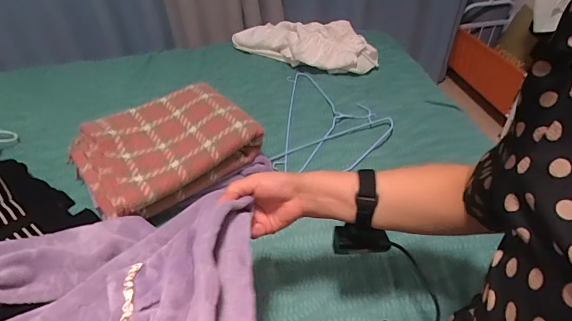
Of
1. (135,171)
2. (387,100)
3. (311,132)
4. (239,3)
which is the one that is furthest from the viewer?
(239,3)

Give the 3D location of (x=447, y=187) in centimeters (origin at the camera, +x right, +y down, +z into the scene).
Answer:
(18.8, 3.2, 41.4)

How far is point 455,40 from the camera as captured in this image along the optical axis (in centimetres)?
202.7

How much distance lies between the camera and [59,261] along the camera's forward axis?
1.798 feet

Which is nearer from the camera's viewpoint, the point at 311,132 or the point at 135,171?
the point at 135,171

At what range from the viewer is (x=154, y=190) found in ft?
2.026

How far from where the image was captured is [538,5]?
1294 mm

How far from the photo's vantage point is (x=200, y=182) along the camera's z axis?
0.677 metres

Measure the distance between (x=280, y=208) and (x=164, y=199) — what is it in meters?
0.297

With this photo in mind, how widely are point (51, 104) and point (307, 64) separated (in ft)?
2.365

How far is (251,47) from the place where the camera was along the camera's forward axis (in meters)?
1.167

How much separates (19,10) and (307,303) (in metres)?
1.735

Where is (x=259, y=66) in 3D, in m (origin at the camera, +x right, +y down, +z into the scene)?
(-0.084, -0.297, 1.120)

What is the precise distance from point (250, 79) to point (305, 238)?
2.015 ft

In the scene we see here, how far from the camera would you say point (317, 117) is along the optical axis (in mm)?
907

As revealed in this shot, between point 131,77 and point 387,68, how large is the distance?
799 mm

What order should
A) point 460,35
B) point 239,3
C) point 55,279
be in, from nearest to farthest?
1. point 55,279
2. point 239,3
3. point 460,35

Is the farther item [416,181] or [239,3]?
[239,3]

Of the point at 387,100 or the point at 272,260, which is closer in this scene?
the point at 272,260

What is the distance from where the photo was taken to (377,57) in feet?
3.552

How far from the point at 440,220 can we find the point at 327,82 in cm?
68.7

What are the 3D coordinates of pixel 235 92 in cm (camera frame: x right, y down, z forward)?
(-15.0, -20.0, 105.0)

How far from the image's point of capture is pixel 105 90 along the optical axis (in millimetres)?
1059
